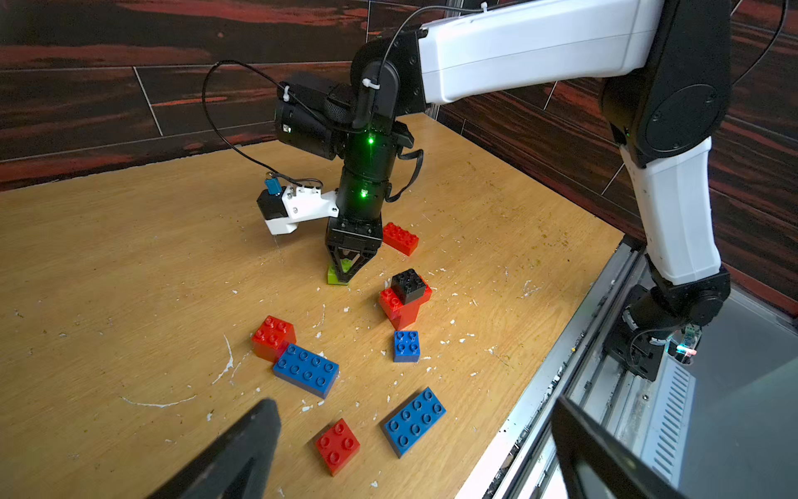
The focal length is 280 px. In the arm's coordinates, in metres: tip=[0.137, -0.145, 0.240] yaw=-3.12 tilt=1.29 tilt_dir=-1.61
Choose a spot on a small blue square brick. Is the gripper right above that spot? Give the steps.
Small blue square brick: at (406, 346)
Where the gripper would land: below the picture
Offset right in the picture ≈ 0.038 m
Offset up in the picture ≈ 0.144 m
Picture right, in the arm's axes = (cos(yaw), sin(yaw)) = (cos(-3.12), sin(-3.12)) = (-1.000, -0.022)
Picture up, in the arm's axes = (-sin(yaw), cos(yaw)) = (0.022, -1.000)
Move = offset right × picture right + offset up × picture up = 0.038 × (-1.000, -0.022) + 0.144 × (0.022, -1.000) = (-0.035, -0.145) m
Goal = tip + move = (0.137, -0.145) + (-0.035, -0.145) = (0.102, -0.290) m
Distance to move = √((-0.035)² + (-0.145)²) = 0.149 m
Lined up (within 0.02 m)? 0.149 ≥ 0.02, so no
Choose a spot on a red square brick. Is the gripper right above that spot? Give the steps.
Red square brick: at (273, 335)
Where the gripper would land: below the picture
Offset right in the picture ≈ -0.113 m
Offset up in the picture ≈ 0.130 m
Picture right, in the arm's axes = (cos(yaw), sin(yaw)) = (cos(-3.12), sin(-3.12)) = (-1.000, -0.022)
Picture up, in the arm's axes = (-sin(yaw), cos(yaw)) = (0.022, -1.000)
Move = offset right × picture right + offset up × picture up = -0.113 × (-1.000, -0.022) + 0.130 × (0.022, -1.000) = (0.116, -0.128) m
Goal = tip + move = (0.137, -0.145) + (0.116, -0.128) = (0.253, -0.273) m
Distance to move = √(0.116² + (-0.128)²) = 0.173 m
Lined up (within 0.02 m)? 0.173 ≥ 0.02, so no
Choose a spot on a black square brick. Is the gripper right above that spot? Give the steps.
Black square brick: at (407, 285)
Where the gripper would land: below the picture
Offset right in the picture ≈ 0.030 m
Offset up in the picture ≈ 0.185 m
Picture right, in the arm's axes = (cos(yaw), sin(yaw)) = (cos(-3.12), sin(-3.12)) = (-1.000, -0.022)
Picture up, in the arm's axes = (-sin(yaw), cos(yaw)) = (0.022, -1.000)
Move = offset right × picture right + offset up × picture up = 0.030 × (-1.000, -0.022) + 0.185 × (0.022, -1.000) = (-0.026, -0.186) m
Goal = tip + move = (0.137, -0.145) + (-0.026, -0.186) = (0.111, -0.331) m
Distance to move = √((-0.026)² + (-0.186)²) = 0.188 m
Lined up (within 0.02 m)? 0.188 ≥ 0.02, so no
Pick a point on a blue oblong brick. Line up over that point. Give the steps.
Blue oblong brick: at (305, 369)
Where the gripper would land: below the picture
Offset right in the picture ≈ -0.075 m
Offset up in the picture ≈ 0.108 m
Picture right, in the arm's axes = (cos(yaw), sin(yaw)) = (cos(-3.12), sin(-3.12)) = (-1.000, -0.022)
Picture up, in the arm's axes = (-sin(yaw), cos(yaw)) = (0.022, -1.000)
Move = offset right × picture right + offset up × picture up = -0.075 × (-1.000, -0.022) + 0.108 × (0.022, -1.000) = (0.077, -0.106) m
Goal = tip + move = (0.137, -0.145) + (0.077, -0.106) = (0.214, -0.251) m
Distance to move = √(0.077² + (-0.106)²) = 0.131 m
Already lined up (within 0.02 m)? 0.131 ≥ 0.02, so no
